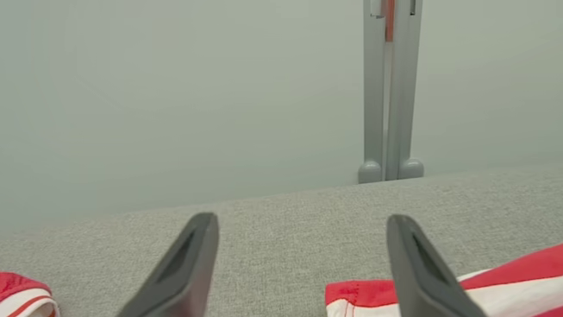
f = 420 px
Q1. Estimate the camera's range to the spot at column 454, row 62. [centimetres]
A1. About 63.6 cm

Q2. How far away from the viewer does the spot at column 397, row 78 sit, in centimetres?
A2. About 64.5 cm

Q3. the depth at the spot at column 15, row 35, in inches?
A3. About 23.3 in

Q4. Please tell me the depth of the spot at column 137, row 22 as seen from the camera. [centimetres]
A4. About 59.6 cm

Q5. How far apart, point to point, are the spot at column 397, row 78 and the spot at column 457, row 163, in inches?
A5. About 7.3 in

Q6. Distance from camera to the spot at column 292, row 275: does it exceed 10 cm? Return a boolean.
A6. True

